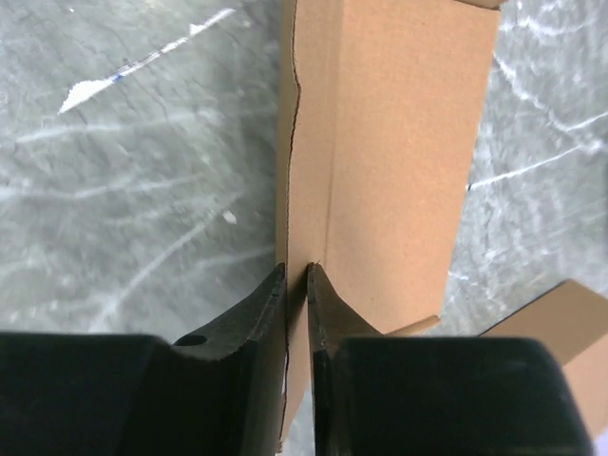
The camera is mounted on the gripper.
Operator: Which is the closer of the two, point column 445, row 263 or point column 159, row 158? Tell me briefly.
Robot: It's point column 159, row 158.
Operator: Which is the closer of the two, point column 483, row 194 or point column 141, row 205? Tell me briefly.
Robot: It's point column 141, row 205.
Operator: Can you tell how far point column 191, row 276 is from the camera (centimeters)? Tell me briefly.
Robot: Its depth is about 20.8 cm.
